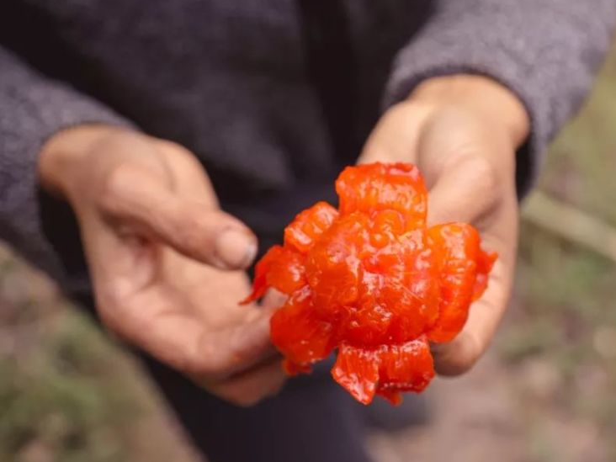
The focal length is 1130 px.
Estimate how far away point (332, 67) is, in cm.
68.5
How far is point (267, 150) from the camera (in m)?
0.686
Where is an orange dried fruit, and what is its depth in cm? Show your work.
Location: (371, 282)
Edge pixels: (308, 370), (424, 186)
Apparent span = sqrt((424 - 308)^2 + (370 - 186)^2) = 218 px
Actual span ≈ 10.5 cm
Depth = focal length * actual span / apparent span = 1130 * 10.5 / 218 = 54.4 cm
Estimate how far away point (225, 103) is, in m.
0.660
